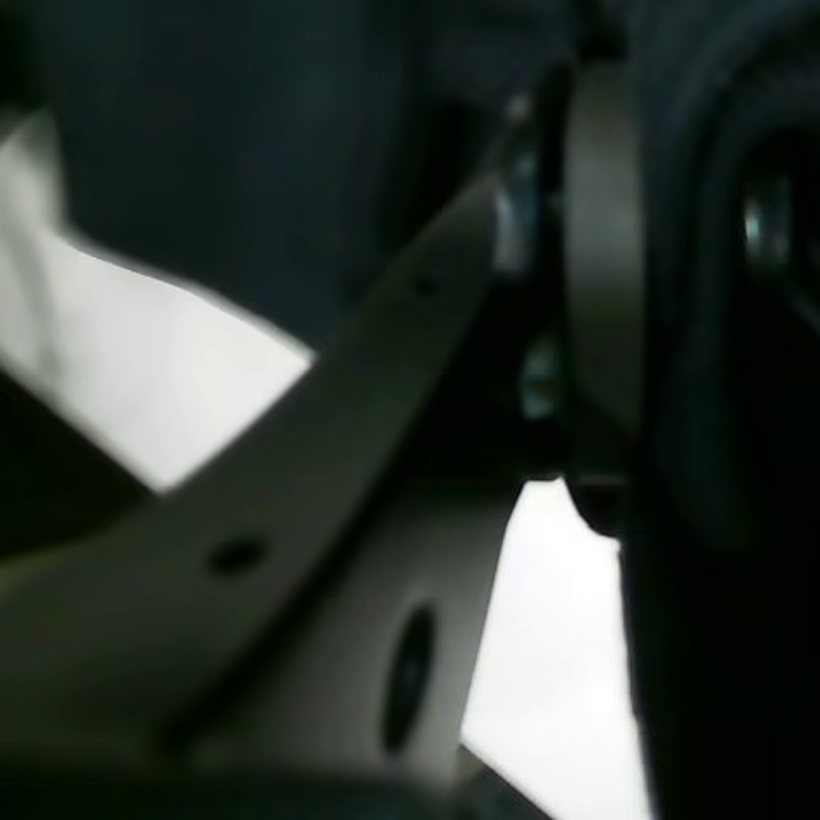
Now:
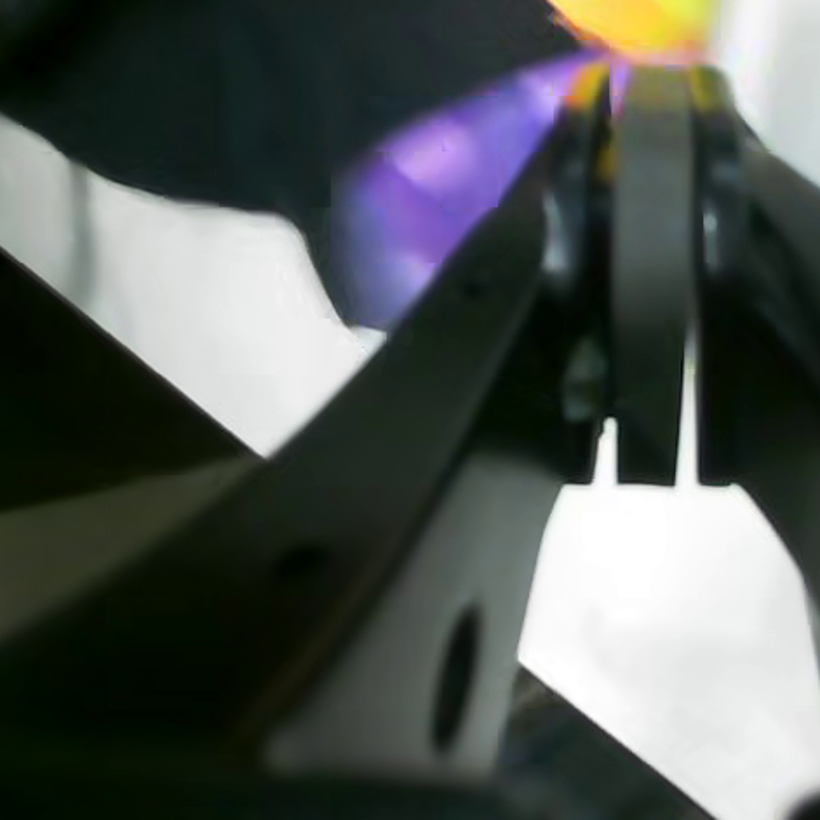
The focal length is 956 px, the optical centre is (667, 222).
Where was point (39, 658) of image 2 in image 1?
on the gripper
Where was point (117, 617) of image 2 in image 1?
on the gripper
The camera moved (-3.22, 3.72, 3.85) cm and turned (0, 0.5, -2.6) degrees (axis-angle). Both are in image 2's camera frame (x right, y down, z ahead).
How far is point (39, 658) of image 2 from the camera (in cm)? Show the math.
Match in image 1: it moves with the camera, so can't triangulate
Depth ≈ 5.1 cm
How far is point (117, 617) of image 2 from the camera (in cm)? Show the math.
Match in image 1: it moves with the camera, so can't triangulate
Depth ≈ 5.4 cm
